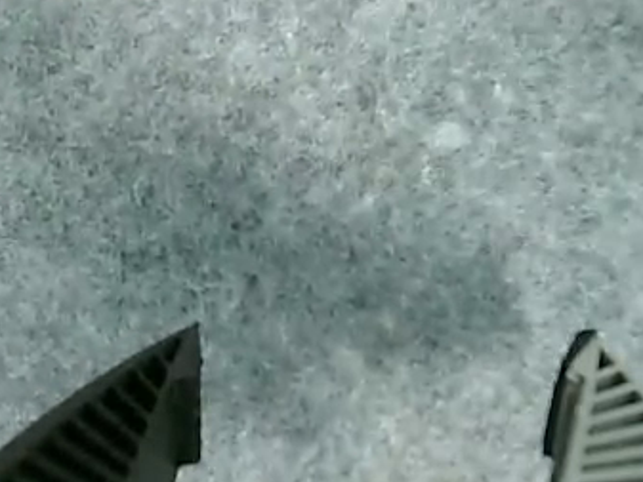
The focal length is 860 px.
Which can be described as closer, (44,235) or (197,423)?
(197,423)

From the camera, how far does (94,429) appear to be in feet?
0.342

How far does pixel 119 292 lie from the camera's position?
0.493ft

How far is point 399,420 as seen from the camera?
144 millimetres

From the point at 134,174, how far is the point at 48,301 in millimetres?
28

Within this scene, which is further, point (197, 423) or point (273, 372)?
point (273, 372)

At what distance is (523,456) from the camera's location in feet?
0.464

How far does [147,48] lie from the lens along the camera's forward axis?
15.5cm

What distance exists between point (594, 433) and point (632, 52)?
7.4 cm

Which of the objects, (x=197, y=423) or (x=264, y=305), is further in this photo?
(x=264, y=305)

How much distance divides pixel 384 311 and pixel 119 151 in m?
0.055

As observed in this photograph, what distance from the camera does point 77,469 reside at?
0.098 meters

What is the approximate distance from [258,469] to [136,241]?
4.5 cm

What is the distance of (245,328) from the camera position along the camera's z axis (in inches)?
5.83

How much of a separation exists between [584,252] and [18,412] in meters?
0.100

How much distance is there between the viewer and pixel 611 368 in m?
0.116

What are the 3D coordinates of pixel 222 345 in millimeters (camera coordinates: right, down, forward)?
(-17, 18, 148)

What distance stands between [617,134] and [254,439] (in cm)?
7.9

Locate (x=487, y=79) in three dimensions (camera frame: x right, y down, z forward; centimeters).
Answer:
(2.8, -2.8, 15.0)

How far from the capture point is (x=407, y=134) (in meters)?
0.150

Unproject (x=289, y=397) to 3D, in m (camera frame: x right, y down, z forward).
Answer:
(-0.006, 0.026, 0.146)
